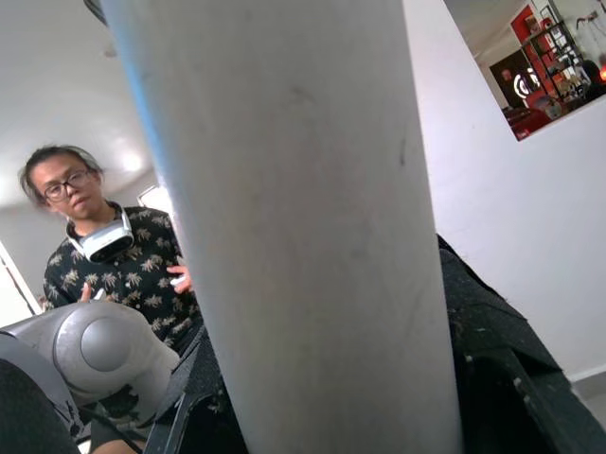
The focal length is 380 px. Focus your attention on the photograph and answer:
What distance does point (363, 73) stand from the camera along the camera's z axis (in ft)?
0.179

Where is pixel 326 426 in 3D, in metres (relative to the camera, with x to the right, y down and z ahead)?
(0.003, 0.030, 0.057)

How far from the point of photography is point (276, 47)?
5.1 cm

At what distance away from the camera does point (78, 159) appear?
106.0 cm

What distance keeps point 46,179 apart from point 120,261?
29.0 cm

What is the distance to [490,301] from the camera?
70 mm

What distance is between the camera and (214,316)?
0.060m

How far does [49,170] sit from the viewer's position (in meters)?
1.022

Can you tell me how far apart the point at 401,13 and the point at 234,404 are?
67mm

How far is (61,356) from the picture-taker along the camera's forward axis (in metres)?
0.263

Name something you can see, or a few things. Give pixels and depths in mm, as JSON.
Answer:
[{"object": "patterned dark shirt", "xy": [124, 274], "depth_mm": 1073}]

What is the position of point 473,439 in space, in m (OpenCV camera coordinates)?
(0.028, 0.035, 0.062)

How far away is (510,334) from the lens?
6.2cm
